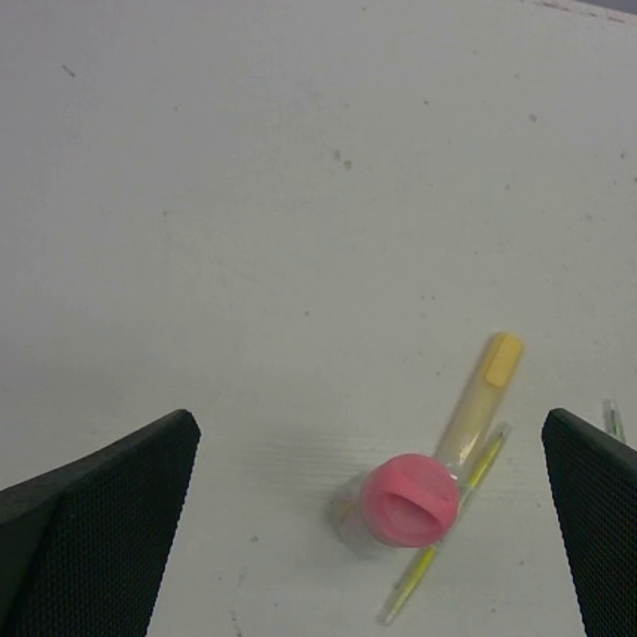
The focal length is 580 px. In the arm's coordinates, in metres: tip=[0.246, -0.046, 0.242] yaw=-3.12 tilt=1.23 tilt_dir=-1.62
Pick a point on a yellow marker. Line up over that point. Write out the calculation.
Yellow marker: pixel (482, 395)
Spot straight below the gripper: (303, 531)
Error right in the image ~ 0.118 m
Error up in the image ~ 0.091 m
Image right, in the arm's axes = (cos(yaw), sin(yaw)) = (cos(-3.12), sin(-3.12)) = (-1.000, -0.022)
Image up, in the arm's axes = (-sin(yaw), cos(yaw)) = (0.022, -1.000)
Move = error right * image right + error up * image up = 0.118 * (-1.000, -0.022) + 0.091 * (0.022, -1.000) = (-0.116, -0.094) m
Target = tip + move = (0.246, -0.046) + (-0.116, -0.094) = (0.130, -0.140) m
Length of the move = sqrt((-0.116)**2 + (-0.094)**2) = 0.149 m
Lined up before the move (within 0.02 m)? 0.149 >= 0.02, so no
